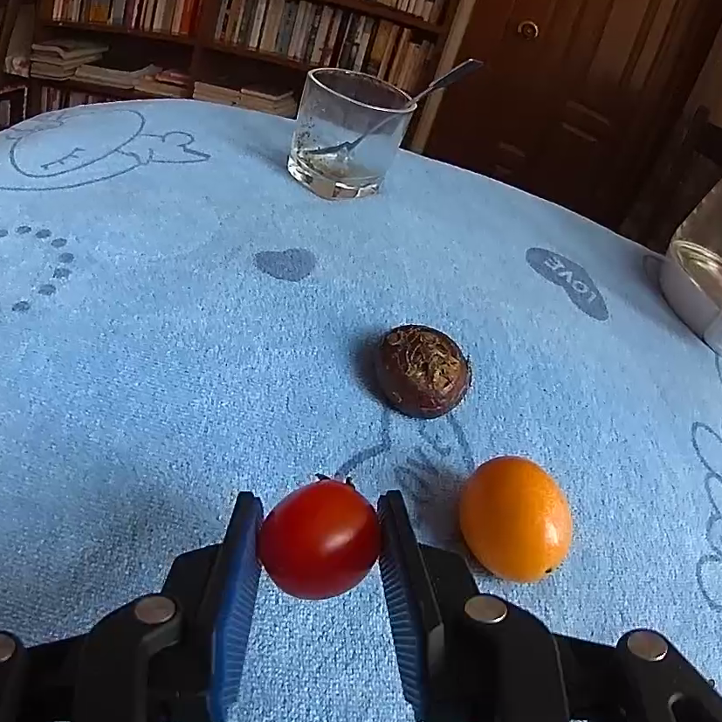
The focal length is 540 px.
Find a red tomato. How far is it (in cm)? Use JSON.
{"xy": [321, 550], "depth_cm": 10.6}
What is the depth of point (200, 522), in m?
0.155
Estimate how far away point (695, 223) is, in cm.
37.7
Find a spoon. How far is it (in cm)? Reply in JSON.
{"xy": [453, 77], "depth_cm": 28.1}
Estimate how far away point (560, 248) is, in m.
0.387
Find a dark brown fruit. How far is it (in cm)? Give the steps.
Pixel: (423, 371)
Edges: (422, 325), (422, 418)
Size in pixels = 418 - 325 = 93 px
True size ≈ 3.9 cm
Distance = focal length * true size / size in pixels = 540 * 3.9 / 93 = 22.6 cm
